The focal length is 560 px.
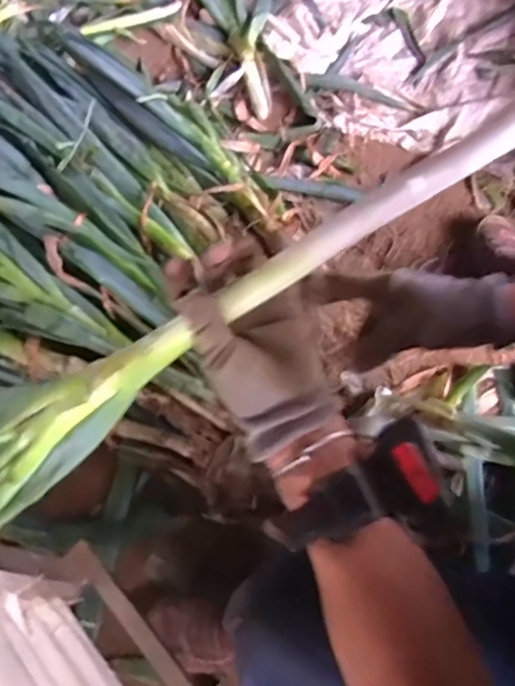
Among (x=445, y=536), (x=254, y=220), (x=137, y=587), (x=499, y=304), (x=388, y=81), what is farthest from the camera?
(x=388, y=81)

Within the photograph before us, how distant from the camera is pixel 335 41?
1197mm

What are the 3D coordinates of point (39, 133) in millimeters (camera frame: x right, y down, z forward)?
(-400, -394, 1014)

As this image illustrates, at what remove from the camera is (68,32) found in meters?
1.201

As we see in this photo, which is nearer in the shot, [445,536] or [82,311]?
[445,536]

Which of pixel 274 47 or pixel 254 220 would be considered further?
pixel 274 47

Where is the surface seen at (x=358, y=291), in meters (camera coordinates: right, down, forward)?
(0.088, -0.048, 0.478)

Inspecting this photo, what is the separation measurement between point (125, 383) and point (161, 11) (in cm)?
118.4

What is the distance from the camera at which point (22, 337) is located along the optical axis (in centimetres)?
84.3

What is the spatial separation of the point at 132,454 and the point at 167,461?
51 millimetres

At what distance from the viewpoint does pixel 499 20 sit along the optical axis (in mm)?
1145

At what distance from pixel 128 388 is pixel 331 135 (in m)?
0.831

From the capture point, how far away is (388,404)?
0.825 meters

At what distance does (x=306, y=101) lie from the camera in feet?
3.672

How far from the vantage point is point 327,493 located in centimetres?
36.3

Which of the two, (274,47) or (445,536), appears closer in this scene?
(445,536)

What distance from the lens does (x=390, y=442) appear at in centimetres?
37.2

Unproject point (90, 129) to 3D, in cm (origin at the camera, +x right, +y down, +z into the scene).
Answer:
(-30.8, -40.5, 101.7)

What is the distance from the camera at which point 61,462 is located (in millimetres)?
477

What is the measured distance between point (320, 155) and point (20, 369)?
0.641m

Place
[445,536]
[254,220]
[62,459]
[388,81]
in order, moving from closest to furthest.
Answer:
[62,459] < [445,536] < [254,220] < [388,81]

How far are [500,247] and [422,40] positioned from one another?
590mm

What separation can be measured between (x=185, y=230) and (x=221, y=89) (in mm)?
434
